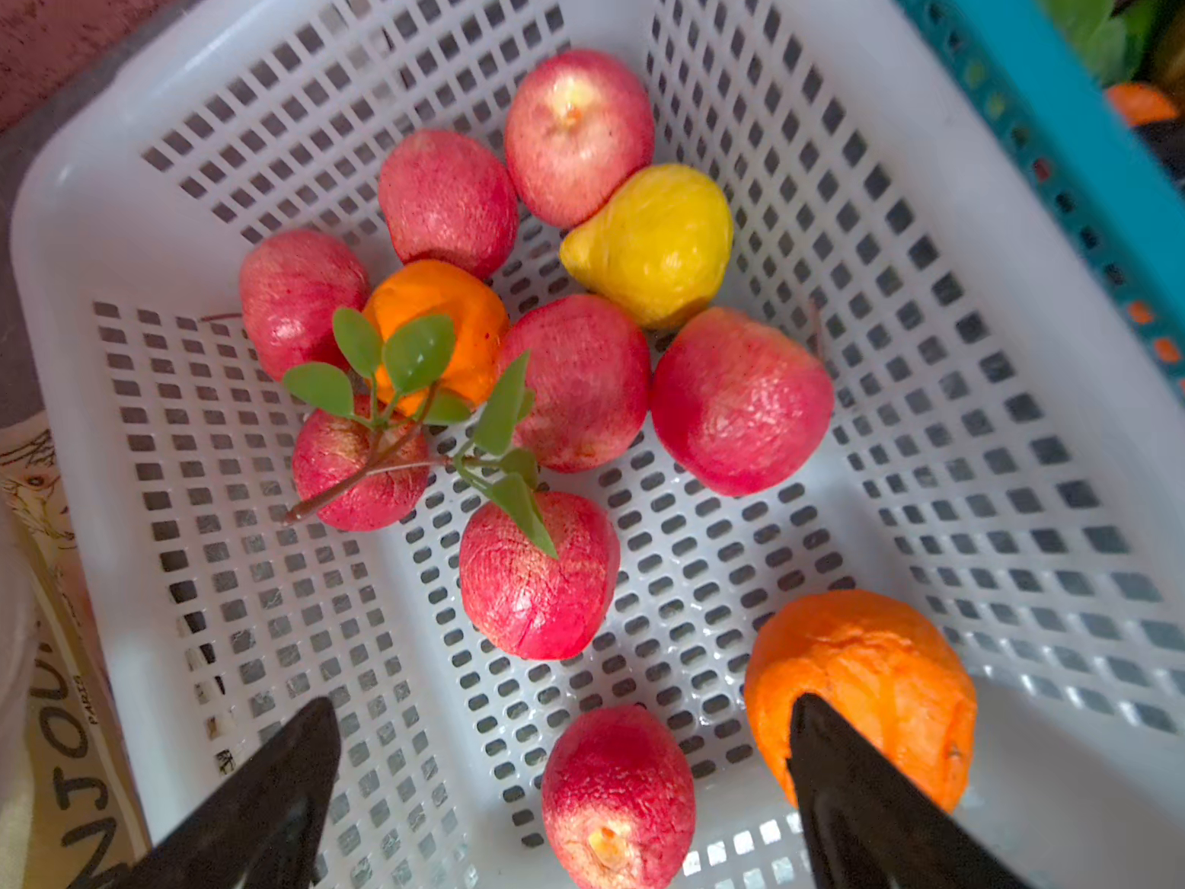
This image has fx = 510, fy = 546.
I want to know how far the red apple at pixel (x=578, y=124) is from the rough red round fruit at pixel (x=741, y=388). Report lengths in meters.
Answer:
about 0.110 meters
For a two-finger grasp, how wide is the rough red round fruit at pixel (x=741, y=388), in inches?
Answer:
about 2.2 inches
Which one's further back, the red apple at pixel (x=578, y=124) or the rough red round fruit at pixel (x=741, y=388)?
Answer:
the red apple
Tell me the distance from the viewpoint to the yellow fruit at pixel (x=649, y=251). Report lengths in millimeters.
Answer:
about 179 millimeters
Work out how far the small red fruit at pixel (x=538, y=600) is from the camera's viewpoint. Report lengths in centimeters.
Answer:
about 16.9 centimeters
